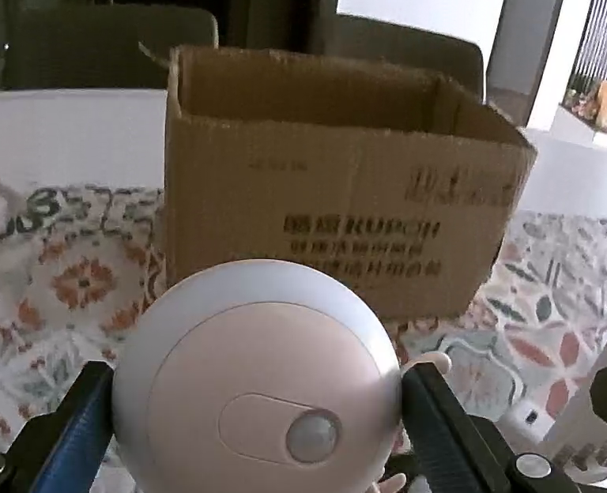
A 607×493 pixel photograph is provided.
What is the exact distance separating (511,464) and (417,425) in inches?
1.24

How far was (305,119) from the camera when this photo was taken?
15.45 inches

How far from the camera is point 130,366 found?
3.94 inches

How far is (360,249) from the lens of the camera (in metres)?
0.301

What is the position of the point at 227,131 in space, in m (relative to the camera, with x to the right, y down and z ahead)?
(-0.038, -0.058, 0.238)

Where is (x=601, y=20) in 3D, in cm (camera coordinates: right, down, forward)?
(180.9, -132.4, 226.6)

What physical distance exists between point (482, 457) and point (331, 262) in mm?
227

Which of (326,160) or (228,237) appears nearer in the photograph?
(326,160)

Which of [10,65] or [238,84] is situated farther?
[10,65]

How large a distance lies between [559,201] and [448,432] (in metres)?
0.609

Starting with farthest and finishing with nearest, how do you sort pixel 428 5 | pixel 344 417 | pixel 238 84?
1. pixel 428 5
2. pixel 238 84
3. pixel 344 417

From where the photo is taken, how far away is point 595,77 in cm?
249.8

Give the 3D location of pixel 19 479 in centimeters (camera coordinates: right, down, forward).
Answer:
(-4.8, 4.1, 6.6)

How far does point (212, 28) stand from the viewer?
0.707m

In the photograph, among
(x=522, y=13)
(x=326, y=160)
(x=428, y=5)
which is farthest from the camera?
(x=522, y=13)

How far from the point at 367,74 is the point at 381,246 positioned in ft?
0.516

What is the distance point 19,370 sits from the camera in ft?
0.862

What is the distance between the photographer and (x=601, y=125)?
2.357m

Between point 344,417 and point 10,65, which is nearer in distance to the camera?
point 344,417

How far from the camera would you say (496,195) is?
292mm

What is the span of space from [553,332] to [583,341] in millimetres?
34

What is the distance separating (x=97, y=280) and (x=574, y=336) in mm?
403

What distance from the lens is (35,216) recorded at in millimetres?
391
